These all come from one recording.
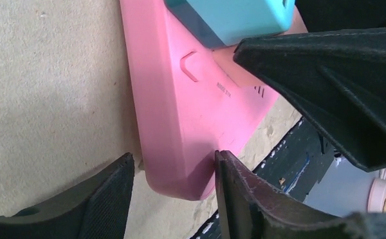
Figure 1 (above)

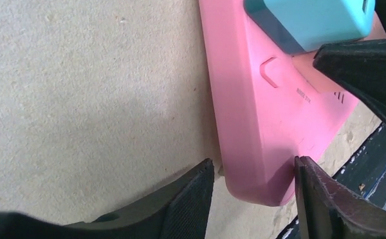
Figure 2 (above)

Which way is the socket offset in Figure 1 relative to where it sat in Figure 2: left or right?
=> Left
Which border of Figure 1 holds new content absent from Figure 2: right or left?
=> Right
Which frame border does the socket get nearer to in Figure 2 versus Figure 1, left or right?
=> Right
